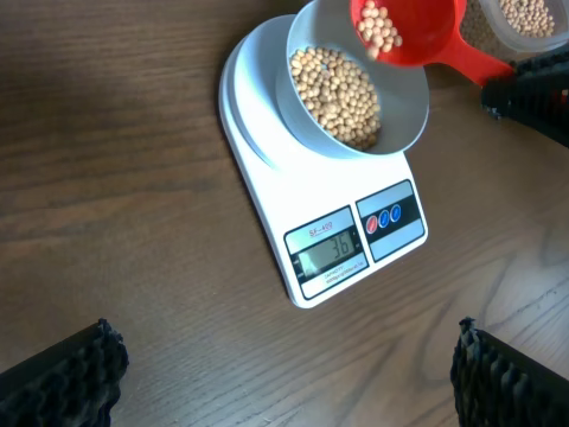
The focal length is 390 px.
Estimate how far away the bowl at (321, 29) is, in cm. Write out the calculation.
Actual span: about 12.1 cm
Opposite edges: (287, 40), (409, 146)
Apparent span = sqrt((409 - 287)^2 + (146 - 40)^2) = 162 px
Depth = focal length * actual span / apparent span = 390 * 12.1 / 162 = 29.1 cm
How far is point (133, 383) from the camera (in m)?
0.25
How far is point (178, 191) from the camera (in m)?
0.28
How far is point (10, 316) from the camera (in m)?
0.23
